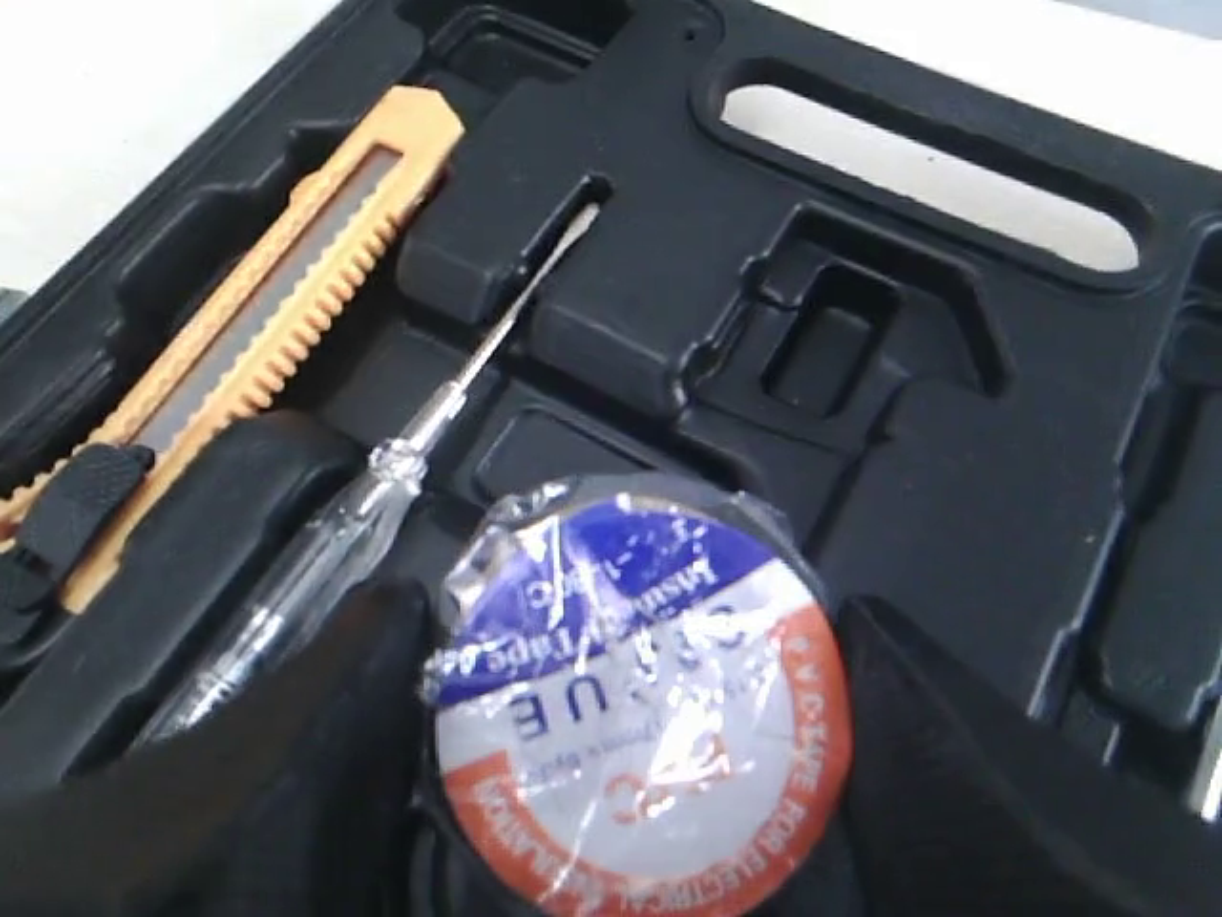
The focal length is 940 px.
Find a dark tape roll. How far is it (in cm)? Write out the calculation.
Position in the image: (621, 690)
Edge pixels: (422, 694), (848, 694)
Size in pixels = 848 - 422 = 426 px
Real size: about 4.9 cm
Distance = focal length * real size / size in pixels = 940 * 4.9 / 426 = 10.8 cm
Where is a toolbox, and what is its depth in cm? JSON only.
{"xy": [917, 440], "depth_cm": 17.0}
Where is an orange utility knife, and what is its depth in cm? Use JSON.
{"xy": [270, 325], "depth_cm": 18.7}
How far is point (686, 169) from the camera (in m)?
0.20
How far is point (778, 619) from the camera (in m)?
0.11
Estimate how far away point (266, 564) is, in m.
0.16
